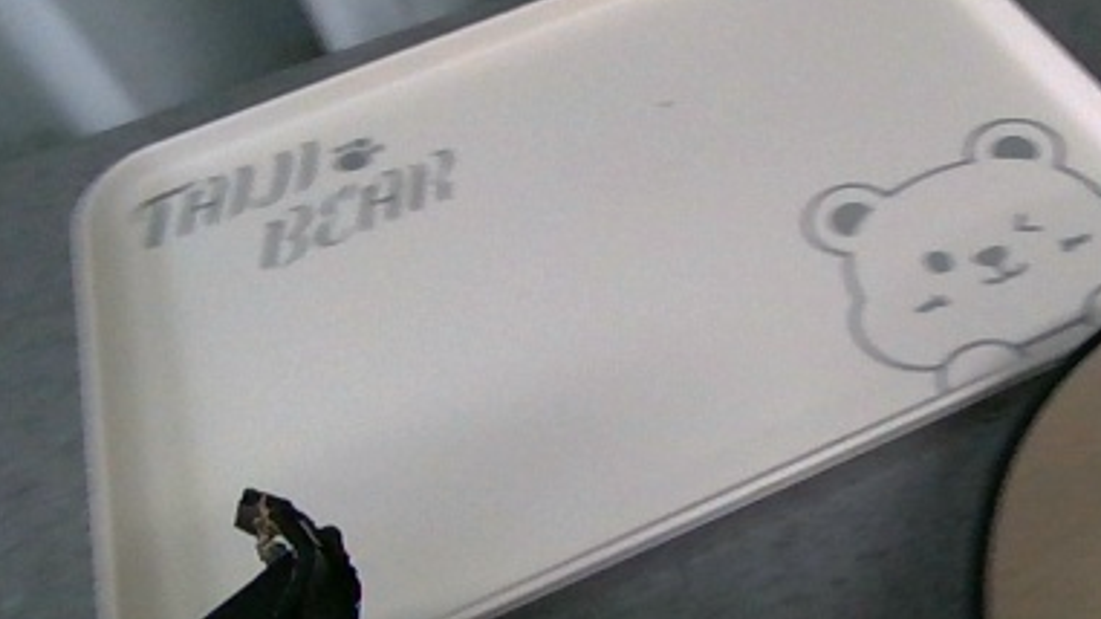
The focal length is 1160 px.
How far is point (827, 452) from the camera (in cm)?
35.6
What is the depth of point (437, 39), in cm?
52.4
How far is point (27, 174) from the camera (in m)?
0.520
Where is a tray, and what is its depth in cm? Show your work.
Position in the image: (521, 296)
Edge pixels: (90, 473), (1094, 82)
Span in pixels = √((1094 - 90)² + (473 - 82)²) = 1077 px
Real span ≈ 38.9 cm
Depth = focal length × real span / span in pixels = 1160 × 38.9 / 1077 = 41.9 cm
